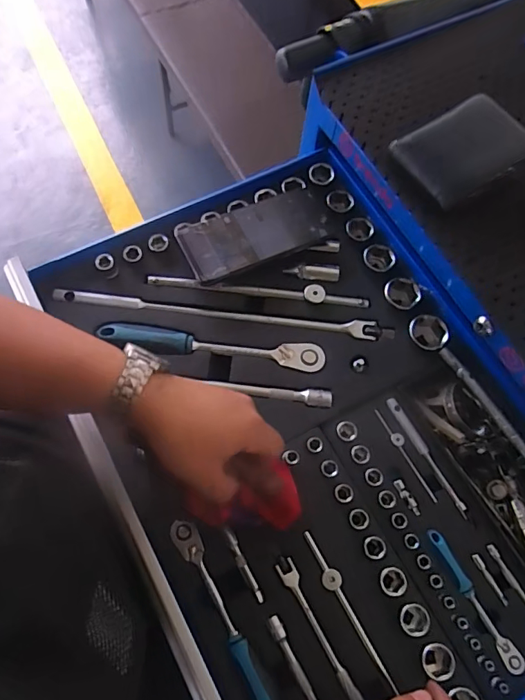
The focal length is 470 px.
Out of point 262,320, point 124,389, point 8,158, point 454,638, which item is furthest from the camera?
point 8,158

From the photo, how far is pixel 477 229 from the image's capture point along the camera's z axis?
47.2 centimetres

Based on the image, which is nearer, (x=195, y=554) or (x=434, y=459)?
(x=195, y=554)

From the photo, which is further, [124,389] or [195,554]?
[195,554]

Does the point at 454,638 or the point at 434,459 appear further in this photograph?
the point at 434,459

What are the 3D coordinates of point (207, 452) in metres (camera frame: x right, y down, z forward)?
(-0.043, 0.081, 0.355)

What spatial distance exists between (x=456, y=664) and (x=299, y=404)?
0.261 meters

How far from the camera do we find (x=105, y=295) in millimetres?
514

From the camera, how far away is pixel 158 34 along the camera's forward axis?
146.9 cm

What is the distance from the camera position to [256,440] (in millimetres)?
374

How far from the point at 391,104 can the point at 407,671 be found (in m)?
0.555

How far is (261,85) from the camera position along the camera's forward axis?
4.789ft

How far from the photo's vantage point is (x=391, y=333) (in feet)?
1.695

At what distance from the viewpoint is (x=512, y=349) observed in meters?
0.448

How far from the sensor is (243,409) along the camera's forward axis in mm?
371

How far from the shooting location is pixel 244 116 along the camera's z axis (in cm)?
156.9

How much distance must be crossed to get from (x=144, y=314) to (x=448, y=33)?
1.567ft

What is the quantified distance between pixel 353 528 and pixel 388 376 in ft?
0.529

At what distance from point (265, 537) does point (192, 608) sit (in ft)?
0.290

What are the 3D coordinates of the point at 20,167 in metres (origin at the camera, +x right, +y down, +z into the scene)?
(-0.862, -0.641, 1.683)

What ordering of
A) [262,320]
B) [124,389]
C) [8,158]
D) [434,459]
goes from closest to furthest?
[124,389] → [434,459] → [262,320] → [8,158]

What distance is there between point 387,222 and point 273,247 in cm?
14.1

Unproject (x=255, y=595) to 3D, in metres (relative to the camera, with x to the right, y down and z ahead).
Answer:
(-0.006, 0.223, 0.406)
